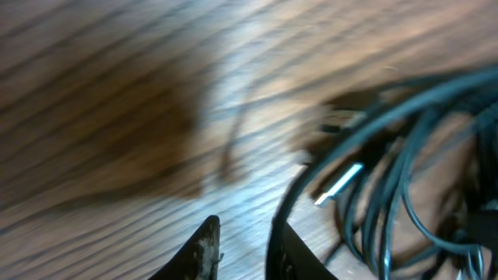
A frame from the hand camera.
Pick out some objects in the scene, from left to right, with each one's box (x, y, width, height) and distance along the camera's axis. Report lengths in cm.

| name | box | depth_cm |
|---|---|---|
| dark coiled cable | [266, 67, 232, 212] | 13.3 |
| silver metal connector | [314, 162, 50, 44] | 13.0 |
| silver metal connector | [321, 108, 45, 25] | 11.7 |

